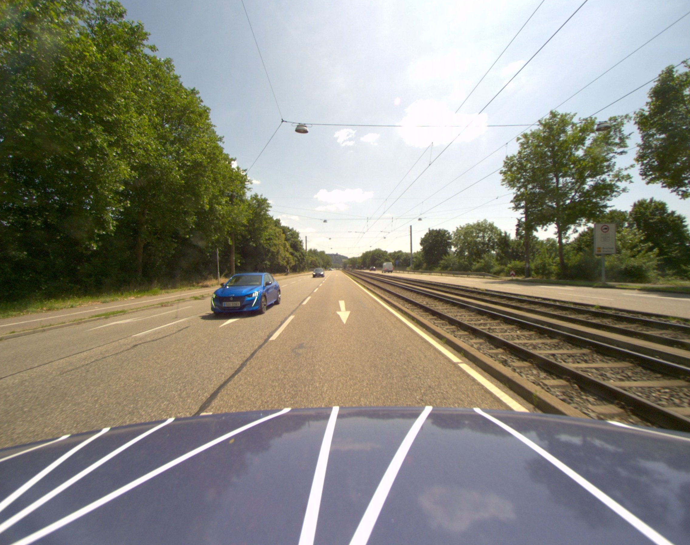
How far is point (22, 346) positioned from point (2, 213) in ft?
51.1

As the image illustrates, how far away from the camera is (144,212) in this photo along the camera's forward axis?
22.0 meters

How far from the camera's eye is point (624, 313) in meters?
8.43

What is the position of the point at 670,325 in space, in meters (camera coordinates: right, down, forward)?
(8.11, 1.32, 7.14)

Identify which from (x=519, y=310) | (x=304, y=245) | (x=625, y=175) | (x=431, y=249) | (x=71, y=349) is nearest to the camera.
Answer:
(x=71, y=349)

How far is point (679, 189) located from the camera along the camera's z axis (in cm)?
1876

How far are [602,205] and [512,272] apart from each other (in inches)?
377

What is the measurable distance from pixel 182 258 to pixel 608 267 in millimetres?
39980

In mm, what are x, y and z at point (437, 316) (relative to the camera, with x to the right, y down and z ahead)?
(2823, 1355, 8613)

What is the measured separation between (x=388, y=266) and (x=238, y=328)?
64569 millimetres

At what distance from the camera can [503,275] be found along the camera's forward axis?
3897cm

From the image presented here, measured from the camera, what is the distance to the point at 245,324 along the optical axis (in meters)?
8.34

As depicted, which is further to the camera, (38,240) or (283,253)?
(283,253)

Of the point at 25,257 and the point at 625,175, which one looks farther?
the point at 625,175

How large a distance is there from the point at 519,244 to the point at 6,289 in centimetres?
5451

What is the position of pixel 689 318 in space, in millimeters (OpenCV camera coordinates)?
(10085, 1344, 8404)

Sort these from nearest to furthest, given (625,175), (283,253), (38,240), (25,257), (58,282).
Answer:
(25,257) → (38,240) → (58,282) → (625,175) → (283,253)

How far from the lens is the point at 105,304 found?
42.8ft

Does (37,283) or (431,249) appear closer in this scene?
(37,283)

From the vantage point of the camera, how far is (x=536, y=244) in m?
43.3

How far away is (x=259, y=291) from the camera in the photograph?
9546 millimetres

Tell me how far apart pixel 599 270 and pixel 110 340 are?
36.0 metres

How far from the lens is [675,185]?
61.8ft
